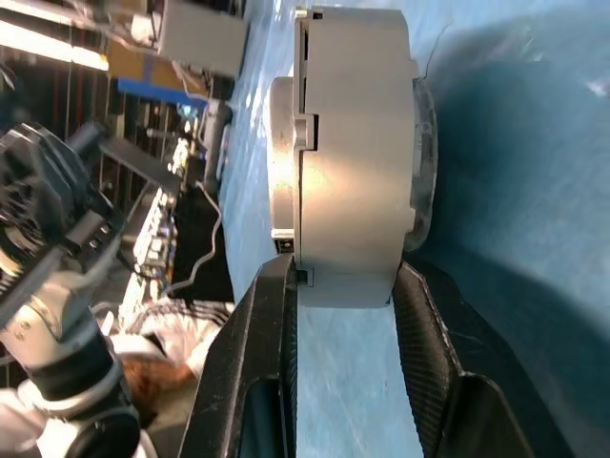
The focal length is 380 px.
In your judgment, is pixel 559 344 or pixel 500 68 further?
pixel 500 68

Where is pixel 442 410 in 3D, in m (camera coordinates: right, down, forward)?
(0.024, 0.030, 0.062)

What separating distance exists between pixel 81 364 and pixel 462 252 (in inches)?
12.10

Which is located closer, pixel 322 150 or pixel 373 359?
pixel 322 150

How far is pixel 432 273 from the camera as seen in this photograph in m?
0.08

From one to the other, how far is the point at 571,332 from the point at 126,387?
356mm

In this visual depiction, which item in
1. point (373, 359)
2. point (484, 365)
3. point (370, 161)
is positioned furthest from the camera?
point (373, 359)

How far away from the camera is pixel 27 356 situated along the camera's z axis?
0.27 metres

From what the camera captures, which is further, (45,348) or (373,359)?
(45,348)

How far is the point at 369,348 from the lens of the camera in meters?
0.13

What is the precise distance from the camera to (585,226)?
72mm

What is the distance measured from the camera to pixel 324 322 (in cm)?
17.2

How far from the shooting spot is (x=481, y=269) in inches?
3.73

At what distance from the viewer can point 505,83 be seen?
3.72 inches

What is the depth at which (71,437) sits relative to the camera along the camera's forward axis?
29.4cm

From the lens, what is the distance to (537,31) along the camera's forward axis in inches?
3.44

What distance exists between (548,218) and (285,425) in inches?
2.66

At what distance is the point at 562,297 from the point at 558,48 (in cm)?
5.4

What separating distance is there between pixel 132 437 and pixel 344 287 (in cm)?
31.7

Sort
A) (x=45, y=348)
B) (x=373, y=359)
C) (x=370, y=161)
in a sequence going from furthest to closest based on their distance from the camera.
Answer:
(x=45, y=348) > (x=373, y=359) > (x=370, y=161)

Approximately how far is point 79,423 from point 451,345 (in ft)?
1.12

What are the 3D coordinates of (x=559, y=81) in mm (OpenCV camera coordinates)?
(56, -33, 81)

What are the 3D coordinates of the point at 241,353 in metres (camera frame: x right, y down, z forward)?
(-0.010, 0.021, 0.065)
